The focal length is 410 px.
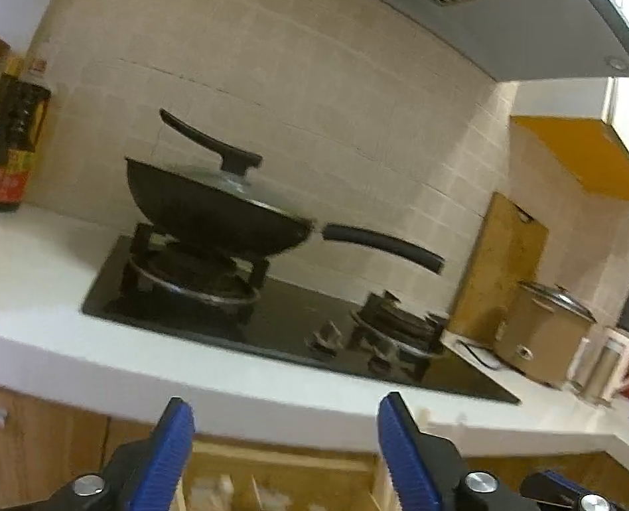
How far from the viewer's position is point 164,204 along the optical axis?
20.06 inches

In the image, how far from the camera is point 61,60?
2.256 feet

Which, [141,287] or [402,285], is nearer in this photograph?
[141,287]

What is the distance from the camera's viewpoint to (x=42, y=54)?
0.665 metres

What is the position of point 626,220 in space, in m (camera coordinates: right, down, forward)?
(1.164, -0.169, 1.193)

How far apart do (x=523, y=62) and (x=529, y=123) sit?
249 mm

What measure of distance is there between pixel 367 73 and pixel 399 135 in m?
0.177

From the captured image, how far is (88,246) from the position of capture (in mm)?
605

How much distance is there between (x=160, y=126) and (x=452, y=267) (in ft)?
2.890

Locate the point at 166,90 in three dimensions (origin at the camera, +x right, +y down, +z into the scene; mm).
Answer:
(-311, -366, 795)

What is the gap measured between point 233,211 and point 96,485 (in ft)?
1.486

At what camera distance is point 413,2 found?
0.878m

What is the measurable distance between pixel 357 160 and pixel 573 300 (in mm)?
689

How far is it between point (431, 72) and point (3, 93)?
3.254 ft

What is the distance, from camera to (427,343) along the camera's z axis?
0.752 meters

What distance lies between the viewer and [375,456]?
1.434 feet

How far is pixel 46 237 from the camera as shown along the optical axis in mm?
554

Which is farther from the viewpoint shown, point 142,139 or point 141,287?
point 142,139

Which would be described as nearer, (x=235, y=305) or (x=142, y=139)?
(x=235, y=305)

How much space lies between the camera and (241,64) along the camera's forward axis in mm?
839

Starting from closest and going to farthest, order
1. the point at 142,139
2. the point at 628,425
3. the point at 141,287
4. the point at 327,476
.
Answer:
the point at 327,476, the point at 141,287, the point at 142,139, the point at 628,425

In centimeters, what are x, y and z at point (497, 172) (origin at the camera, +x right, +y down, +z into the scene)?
(56.2, -26.7, 115.4)

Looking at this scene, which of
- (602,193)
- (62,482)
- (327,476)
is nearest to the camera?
(327,476)
